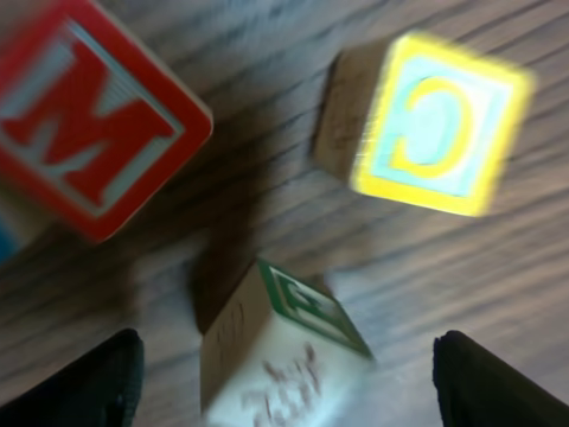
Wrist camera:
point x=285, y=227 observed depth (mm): 107
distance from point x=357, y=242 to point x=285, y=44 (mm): 57
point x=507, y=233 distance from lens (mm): 122
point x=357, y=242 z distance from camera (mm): 112
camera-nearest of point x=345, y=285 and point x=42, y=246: point x=42, y=246
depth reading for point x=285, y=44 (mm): 92
